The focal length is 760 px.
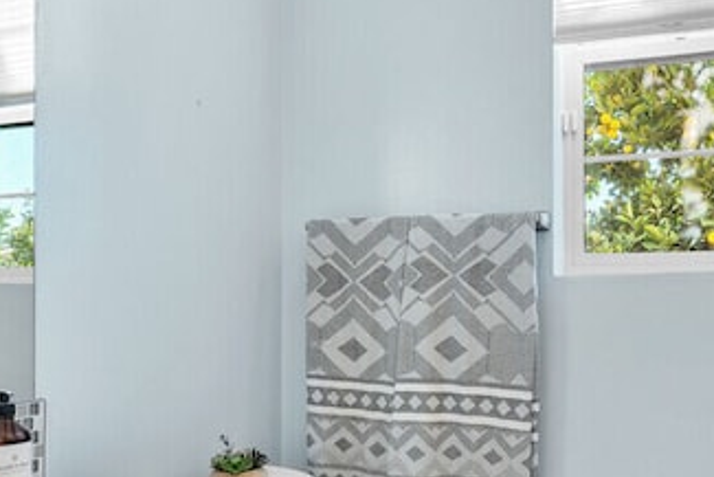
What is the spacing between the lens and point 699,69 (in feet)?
5.76

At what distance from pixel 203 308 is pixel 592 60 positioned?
1.11 metres

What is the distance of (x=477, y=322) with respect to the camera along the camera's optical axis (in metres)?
1.78

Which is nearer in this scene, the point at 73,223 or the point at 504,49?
the point at 73,223

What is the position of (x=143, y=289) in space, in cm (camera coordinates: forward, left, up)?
(167, 43, -11)

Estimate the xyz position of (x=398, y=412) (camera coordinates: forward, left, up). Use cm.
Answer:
(183, -10, -42)

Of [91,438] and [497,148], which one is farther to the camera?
[497,148]

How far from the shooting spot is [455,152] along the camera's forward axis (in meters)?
1.93

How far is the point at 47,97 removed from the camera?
1.49 meters

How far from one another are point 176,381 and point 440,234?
69 centimetres

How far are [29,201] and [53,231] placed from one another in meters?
0.07

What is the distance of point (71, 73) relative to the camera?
1.54 metres

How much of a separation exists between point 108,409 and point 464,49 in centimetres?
117

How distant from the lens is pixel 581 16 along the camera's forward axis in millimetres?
1819

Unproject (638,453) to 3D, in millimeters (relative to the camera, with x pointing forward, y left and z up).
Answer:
(1666, -651, -499)

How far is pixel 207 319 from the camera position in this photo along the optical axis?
1.85 meters

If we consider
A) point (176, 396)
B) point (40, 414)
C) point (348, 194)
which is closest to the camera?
point (40, 414)

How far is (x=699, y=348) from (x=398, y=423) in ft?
2.39

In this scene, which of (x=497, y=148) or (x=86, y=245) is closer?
(x=86, y=245)

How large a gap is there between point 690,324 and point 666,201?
0.31 m

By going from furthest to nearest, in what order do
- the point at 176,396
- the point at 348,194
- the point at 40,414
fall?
the point at 348,194
the point at 176,396
the point at 40,414

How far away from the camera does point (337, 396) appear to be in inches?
76.4

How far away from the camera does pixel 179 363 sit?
1748mm
